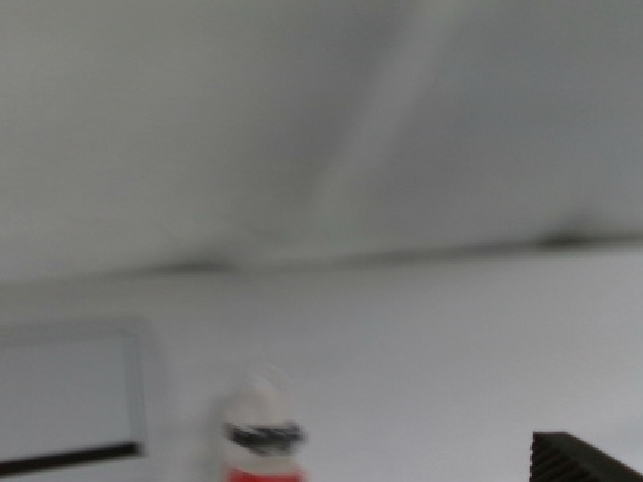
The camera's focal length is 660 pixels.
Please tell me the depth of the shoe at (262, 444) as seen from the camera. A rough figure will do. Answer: 40cm or so.
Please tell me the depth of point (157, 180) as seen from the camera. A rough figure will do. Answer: 45cm or so.
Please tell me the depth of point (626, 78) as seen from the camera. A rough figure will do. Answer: 52cm or so.
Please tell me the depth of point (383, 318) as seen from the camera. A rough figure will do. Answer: 49cm or so.
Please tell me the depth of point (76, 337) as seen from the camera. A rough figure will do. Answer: 46cm or so.
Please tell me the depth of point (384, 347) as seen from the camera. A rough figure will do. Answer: 48cm or so.
